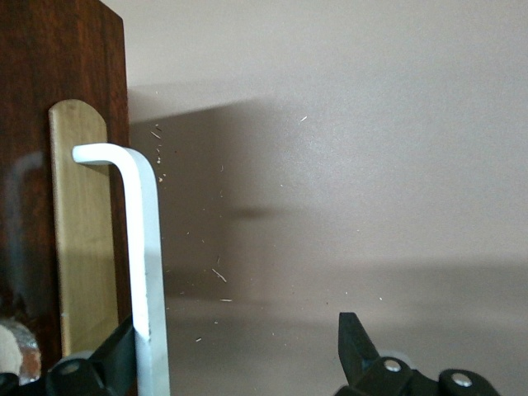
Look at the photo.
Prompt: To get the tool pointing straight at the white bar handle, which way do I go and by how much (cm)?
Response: 4.0 left; 7.7 up

